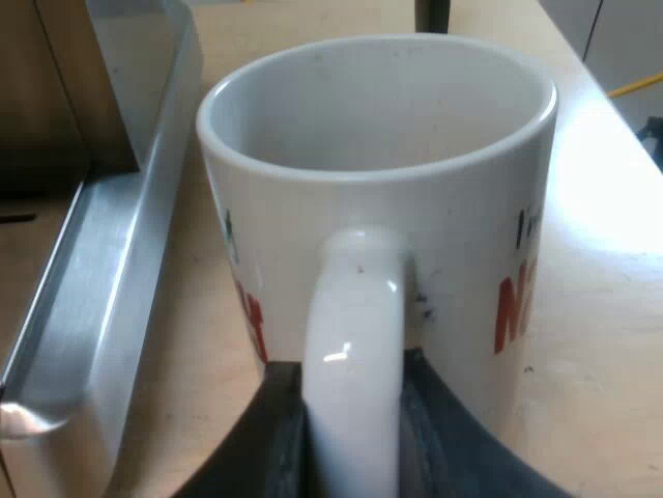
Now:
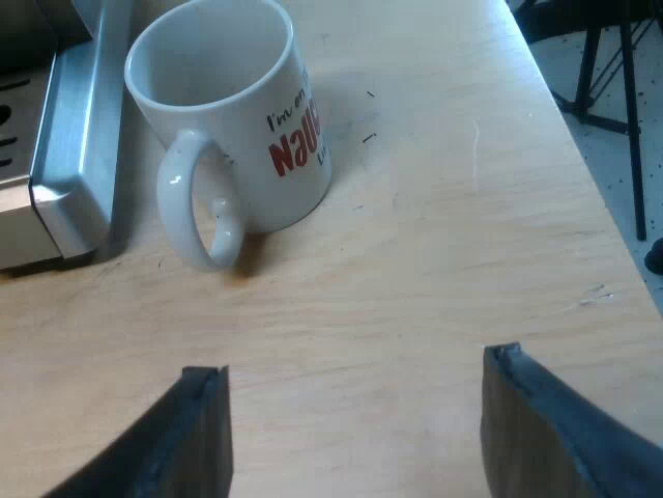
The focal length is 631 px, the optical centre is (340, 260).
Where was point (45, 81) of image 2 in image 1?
[59, 220]
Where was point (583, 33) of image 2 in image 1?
hidden
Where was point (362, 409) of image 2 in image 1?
out of view
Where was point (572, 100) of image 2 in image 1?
hidden
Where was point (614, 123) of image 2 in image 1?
hidden
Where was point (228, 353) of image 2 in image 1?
out of view
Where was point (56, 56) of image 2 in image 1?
[83, 186]
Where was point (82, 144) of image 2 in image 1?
[99, 333]
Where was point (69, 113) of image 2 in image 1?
[88, 277]
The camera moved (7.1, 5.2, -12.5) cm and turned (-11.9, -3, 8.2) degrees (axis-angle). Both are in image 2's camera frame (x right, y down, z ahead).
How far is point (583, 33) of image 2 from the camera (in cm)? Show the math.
Same point in image 1: hidden, so can't triangulate
Depth ≈ 153.6 cm
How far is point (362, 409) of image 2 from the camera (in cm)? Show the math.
Same point in image 1: out of view, so can't triangulate
Depth ≈ 28.6 cm
